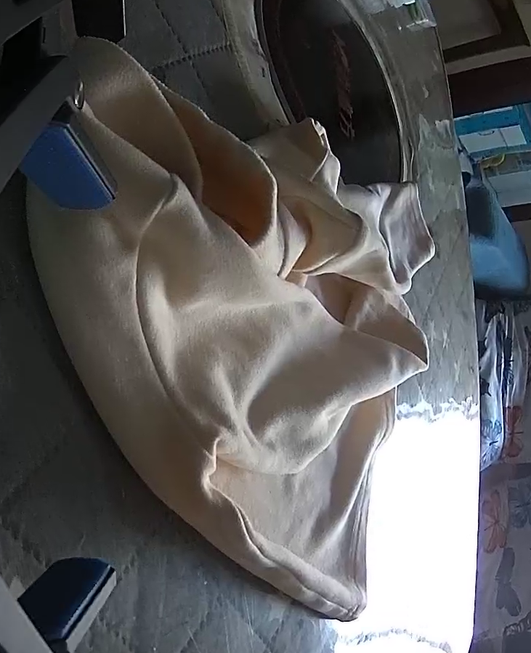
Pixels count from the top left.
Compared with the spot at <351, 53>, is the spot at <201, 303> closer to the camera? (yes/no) yes
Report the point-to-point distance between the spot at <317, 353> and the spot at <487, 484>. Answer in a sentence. The distance of the spot at <317, 353> from the spot at <487, 484> is about 179.8 cm.
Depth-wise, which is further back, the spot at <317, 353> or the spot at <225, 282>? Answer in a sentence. Of the spot at <317, 353> and the spot at <225, 282>, the one with the larger depth is the spot at <317, 353>.
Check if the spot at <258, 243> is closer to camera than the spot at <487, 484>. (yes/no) yes
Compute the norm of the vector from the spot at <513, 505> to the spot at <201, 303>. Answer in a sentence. Measured point to point, the spot at <513, 505> and the spot at <201, 303> are 192.1 cm apart.
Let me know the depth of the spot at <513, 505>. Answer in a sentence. The picture puts the spot at <513, 505> at a depth of 175.1 cm.
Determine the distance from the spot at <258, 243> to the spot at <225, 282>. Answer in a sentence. From the spot at <258, 243> to the spot at <225, 282> it is 1.9 cm.
